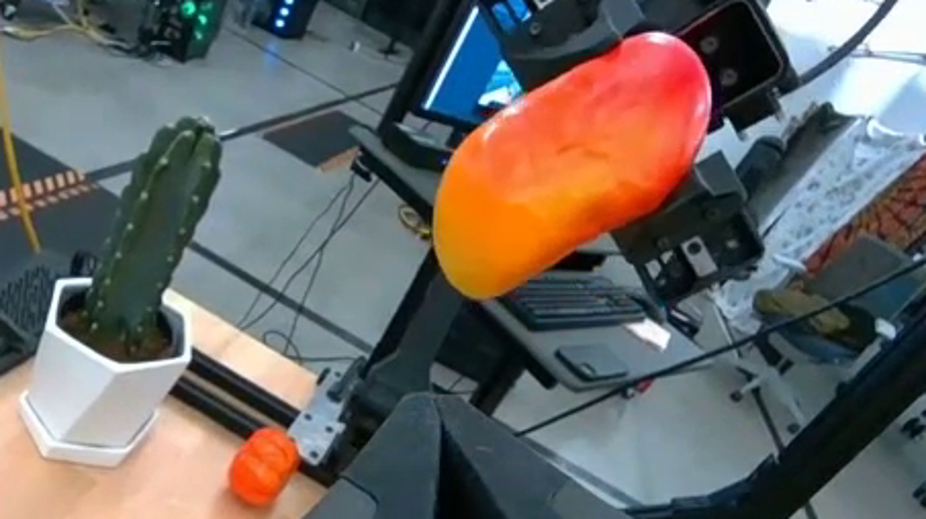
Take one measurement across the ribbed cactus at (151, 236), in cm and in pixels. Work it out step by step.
Real span ≈ 6.0 cm
Opposite edges: (113, 225), (185, 247)
Span in pixels = sqrt((185 - 113)^2 + (247 - 225)^2) = 75 px
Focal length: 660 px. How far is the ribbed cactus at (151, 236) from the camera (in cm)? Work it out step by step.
Depth = focal length * real span / span in pixels = 660 * 6.0 / 75 = 52.8 cm
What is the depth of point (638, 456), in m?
2.871
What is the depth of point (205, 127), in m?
0.497
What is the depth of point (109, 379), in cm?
56.7
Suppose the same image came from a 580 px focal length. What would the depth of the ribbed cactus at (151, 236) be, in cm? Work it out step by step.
Depth = focal length * real span / span in pixels = 580 * 6.0 / 75 = 46.4 cm
